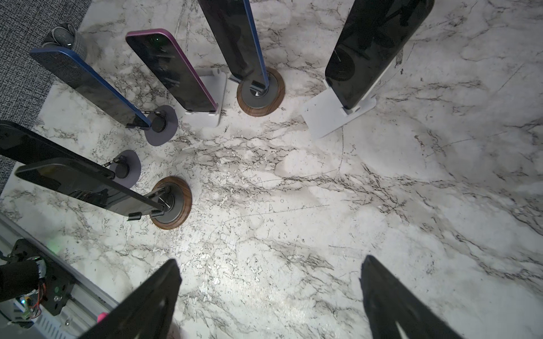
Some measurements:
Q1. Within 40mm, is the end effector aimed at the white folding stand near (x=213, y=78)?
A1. no

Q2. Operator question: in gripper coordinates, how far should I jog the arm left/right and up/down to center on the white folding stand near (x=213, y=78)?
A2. 95mm left, 57mm up

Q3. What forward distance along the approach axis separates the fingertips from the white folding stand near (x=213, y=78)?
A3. 350mm

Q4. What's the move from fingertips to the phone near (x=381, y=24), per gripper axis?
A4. 117mm right, 117mm up, 157mm forward

